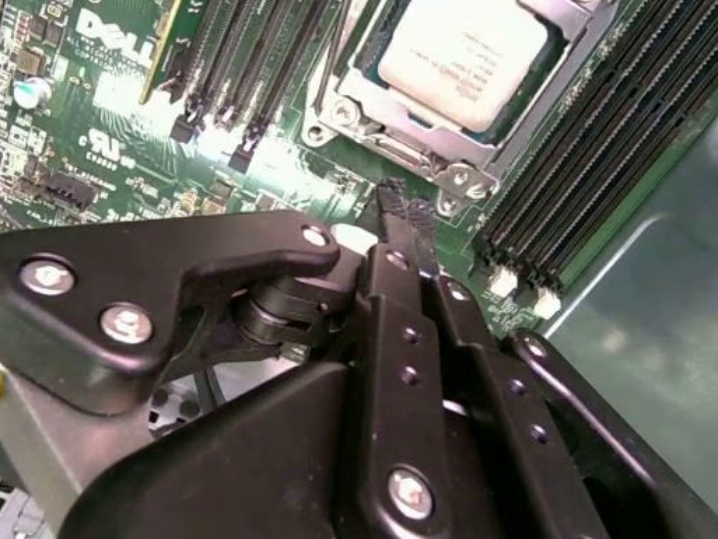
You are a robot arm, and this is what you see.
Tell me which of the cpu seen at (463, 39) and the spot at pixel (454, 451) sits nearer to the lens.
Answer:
the spot at pixel (454, 451)
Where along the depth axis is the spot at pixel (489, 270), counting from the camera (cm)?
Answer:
approx. 20.3 centimetres
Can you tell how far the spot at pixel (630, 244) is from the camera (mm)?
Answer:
approx. 209 millimetres
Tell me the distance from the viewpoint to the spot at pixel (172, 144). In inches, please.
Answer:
approx. 7.7 inches
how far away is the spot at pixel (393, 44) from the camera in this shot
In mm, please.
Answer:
approx. 173 millimetres
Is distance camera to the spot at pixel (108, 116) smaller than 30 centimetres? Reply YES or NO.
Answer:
YES
